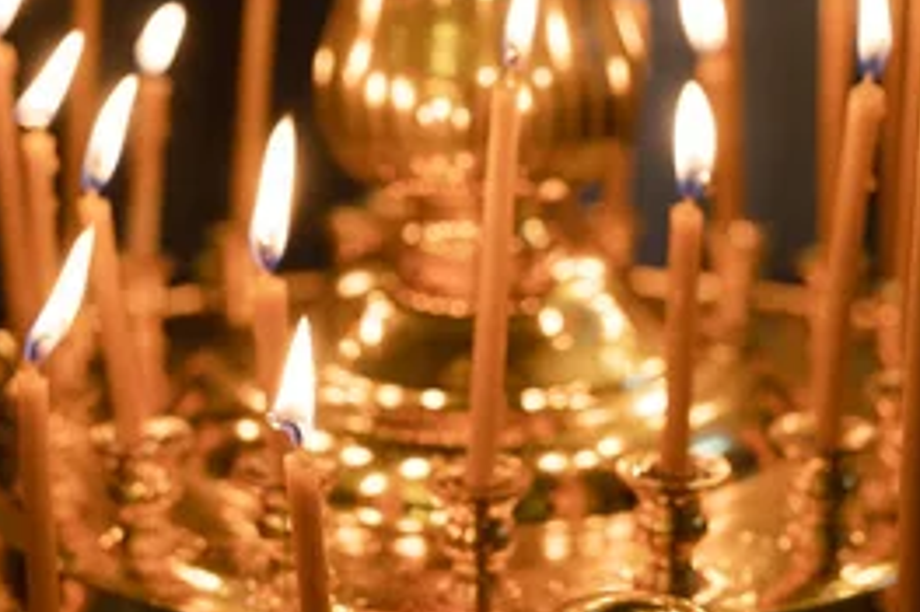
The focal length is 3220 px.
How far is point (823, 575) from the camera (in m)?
0.693
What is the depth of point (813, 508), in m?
0.718
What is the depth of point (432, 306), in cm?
77.2
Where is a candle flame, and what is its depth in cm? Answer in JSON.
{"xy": [274, 194], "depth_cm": 65.8}
